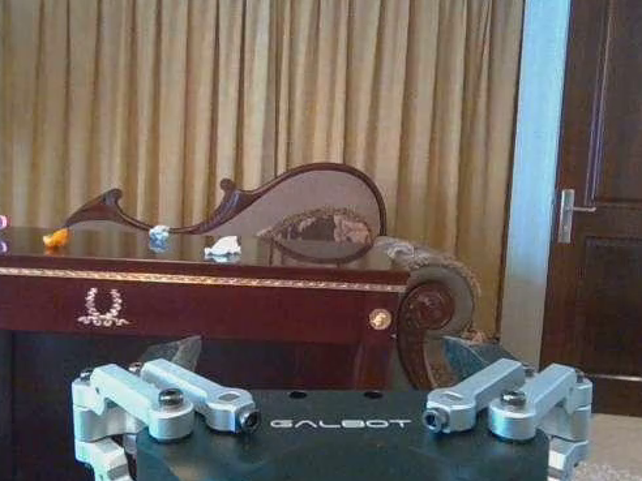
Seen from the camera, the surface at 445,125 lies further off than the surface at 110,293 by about 7.2 feet.
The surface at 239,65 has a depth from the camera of 9.8 feet.
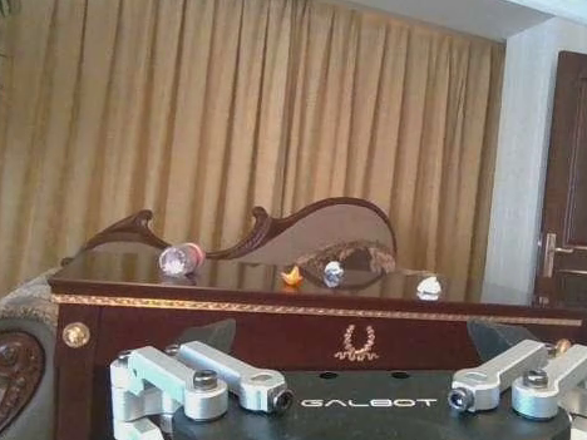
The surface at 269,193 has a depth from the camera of 10.2 feet.
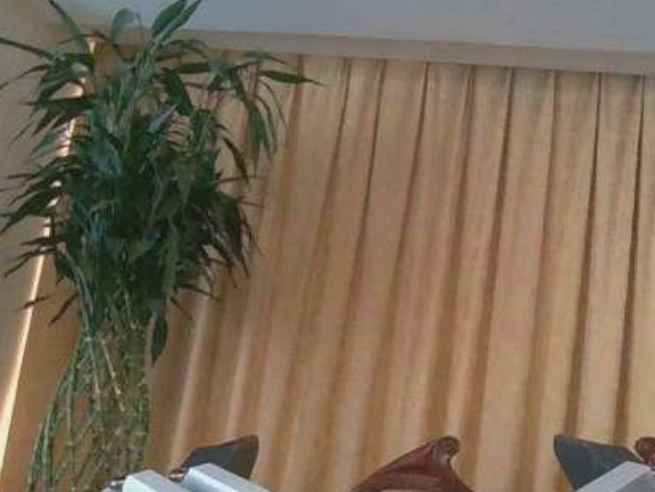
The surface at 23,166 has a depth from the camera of 8.5 feet.
